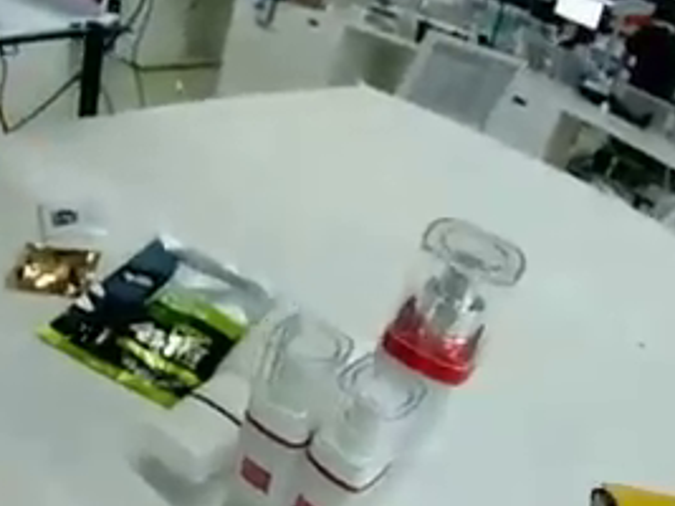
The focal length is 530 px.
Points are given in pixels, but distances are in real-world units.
Going straight from the spot at pixel (132, 277) to the spot at pixel (390, 459) covers 26.6 cm.
From the lens, the spot at pixel (390, 459) is about 19.2 cm away.
Looking at the spot at pixel (41, 416) and the spot at pixel (289, 29), what sits nearer the lens is the spot at pixel (41, 416).
The depth of the spot at pixel (198, 350) exceeds that of the spot at pixel (357, 446) by 15.6 cm.
From where the picture was taken, the spot at pixel (640, 39) is about 364.9 cm away.
From where the picture was taken, the spot at pixel (132, 277) is about 38.4 cm away.
